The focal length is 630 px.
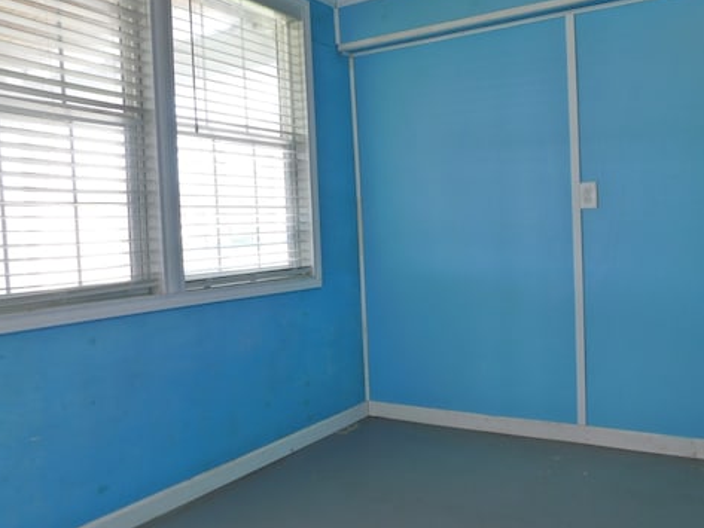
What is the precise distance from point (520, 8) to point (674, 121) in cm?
100

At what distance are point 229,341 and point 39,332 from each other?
976mm

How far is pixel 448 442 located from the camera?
3.58 meters

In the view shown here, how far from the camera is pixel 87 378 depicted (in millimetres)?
2545

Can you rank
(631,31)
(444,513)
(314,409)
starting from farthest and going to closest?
(314,409) → (631,31) → (444,513)

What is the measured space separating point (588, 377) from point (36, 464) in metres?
2.65

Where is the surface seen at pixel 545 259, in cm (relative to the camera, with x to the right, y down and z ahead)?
(108, -2, 349)

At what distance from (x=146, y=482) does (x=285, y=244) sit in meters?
1.46

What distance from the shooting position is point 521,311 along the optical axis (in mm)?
3576

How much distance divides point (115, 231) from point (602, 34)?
8.44 feet

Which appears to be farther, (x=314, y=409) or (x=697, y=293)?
(x=314, y=409)

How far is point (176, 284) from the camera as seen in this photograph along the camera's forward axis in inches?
115

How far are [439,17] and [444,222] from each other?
3.88 ft

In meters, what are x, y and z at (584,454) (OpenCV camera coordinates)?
(1.22, 1.00, 3.26)

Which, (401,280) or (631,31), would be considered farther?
(401,280)

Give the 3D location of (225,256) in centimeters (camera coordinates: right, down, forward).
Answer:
(-63, -4, 322)

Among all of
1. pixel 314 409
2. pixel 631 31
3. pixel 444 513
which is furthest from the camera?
pixel 314 409

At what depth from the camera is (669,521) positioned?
8.18ft

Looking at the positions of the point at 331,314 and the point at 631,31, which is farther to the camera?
the point at 331,314

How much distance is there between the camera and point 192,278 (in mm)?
3028

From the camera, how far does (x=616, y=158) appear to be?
3.24 metres

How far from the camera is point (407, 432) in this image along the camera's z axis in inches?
150

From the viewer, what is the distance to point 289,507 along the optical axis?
284 cm
